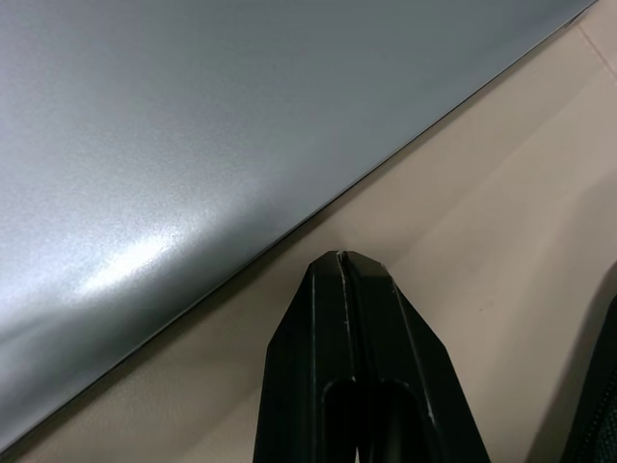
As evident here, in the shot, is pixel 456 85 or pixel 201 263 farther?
pixel 456 85

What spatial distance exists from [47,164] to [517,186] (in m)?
0.138

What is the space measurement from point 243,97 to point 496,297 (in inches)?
3.94

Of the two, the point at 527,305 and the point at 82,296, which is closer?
the point at 82,296

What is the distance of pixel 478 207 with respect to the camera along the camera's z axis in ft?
0.411

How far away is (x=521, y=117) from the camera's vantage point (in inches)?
5.23

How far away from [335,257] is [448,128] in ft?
0.210

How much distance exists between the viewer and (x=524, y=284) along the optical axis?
127 millimetres

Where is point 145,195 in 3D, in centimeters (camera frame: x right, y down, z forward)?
(-3.4, -0.7, 7.8)

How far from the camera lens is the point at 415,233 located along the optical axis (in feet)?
0.379

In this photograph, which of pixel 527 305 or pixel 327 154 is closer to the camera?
pixel 327 154

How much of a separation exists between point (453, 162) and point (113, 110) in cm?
9.6

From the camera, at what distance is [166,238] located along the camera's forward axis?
0.078 meters

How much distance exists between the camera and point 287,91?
92 mm

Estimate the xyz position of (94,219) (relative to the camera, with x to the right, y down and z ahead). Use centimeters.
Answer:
(-4.2, -0.2, 7.5)

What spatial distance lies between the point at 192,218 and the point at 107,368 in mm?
36

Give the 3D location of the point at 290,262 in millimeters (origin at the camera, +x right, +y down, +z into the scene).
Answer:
(-4, 8, 90)

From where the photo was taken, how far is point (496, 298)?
0.124 meters

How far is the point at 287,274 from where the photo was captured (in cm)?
8.9

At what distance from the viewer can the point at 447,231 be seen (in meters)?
0.121

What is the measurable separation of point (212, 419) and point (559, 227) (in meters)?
0.129
